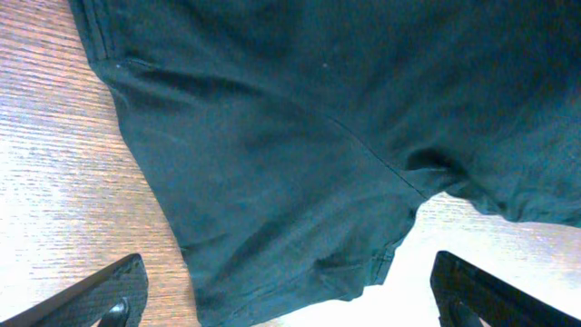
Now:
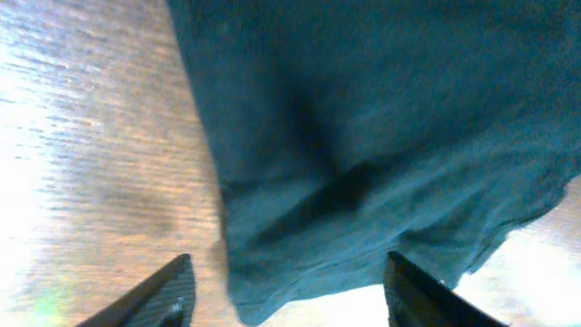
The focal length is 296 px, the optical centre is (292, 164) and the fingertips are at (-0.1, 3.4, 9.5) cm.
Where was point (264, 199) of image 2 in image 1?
[211, 253]
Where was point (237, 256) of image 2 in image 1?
[201, 293]
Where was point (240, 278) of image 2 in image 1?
[204, 308]
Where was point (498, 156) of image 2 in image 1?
[355, 202]
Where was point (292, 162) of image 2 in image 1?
[224, 227]
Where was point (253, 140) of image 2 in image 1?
[197, 219]
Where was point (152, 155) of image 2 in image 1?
[143, 236]
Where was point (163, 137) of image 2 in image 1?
[148, 225]
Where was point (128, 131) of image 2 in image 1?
[128, 224]
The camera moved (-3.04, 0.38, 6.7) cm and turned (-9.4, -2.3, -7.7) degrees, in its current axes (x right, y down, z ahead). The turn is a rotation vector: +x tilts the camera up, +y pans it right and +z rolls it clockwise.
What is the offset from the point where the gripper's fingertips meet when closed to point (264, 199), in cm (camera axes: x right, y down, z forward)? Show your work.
Match in image 1: (211, 253)
Lens distortion: small
With the camera's turn undone = (211, 253) rotated by (9.4, 2.3, 7.7) degrees = (218, 191)
Shift in x = 218 - 264 = -46 px
Pixels from centre = 218 - 292 = -74 px
Depth = (focal length * move right - pixels from centre * move ahead) / shift = (296 * (-3.04) - (-74) * 6.7) / (-46) = (-899.84 - (-495.8)) / (-46) = -404.04 / (-46) = 8.8 cm
Right of the camera = (x - centre x) * depth / focal length = (264 - 292) * 8.8 / 296 = -0.8 cm
Down from the camera = (y - centre y) * depth / focal length = (199 - 164) * 8.8 / 296 = 1.0 cm
Offset = (right, down, depth) - fingertips = (-0.8, 1.0, 8.8) - (-0.1, 3.4, 9.5) = (-0.7, -2.4, -0.7) cm
Would the fingertips close on that exact spot? no
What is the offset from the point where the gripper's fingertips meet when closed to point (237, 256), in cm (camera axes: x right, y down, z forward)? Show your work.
Match in image 1: (201, 293)
Lens distortion: small
With the camera's turn undone = (201, 293) rotated by (9.4, 2.3, 7.7) degrees = (206, 226)
Shift in x = 206 - 237 = -31 px
Pixels from centre = 206 - 292 = -86 px
Depth = (focal length * move right - pixels from centre * move ahead) / shift = (296 * (-3.04) - (-86) * 6.7) / (-31) = (-899.84 - (-576.2)) / (-31) = -323.64 / (-31) = 10.4 cm
Right of the camera = (x - centre x) * depth / focal length = (237 - 292) * 10.4 / 296 = -1.9 cm
Down from the camera = (y - centre y) * depth / focal length = (256 - 164) * 10.4 / 296 = 3.2 cm
Offset = (right, down, depth) - fingertips = (-1.9, 3.2, 10.4) - (-0.1, 3.4, 9.5) = (-1.8, -0.2, 0.9) cm
Would the fingertips close on that exact spot? maybe
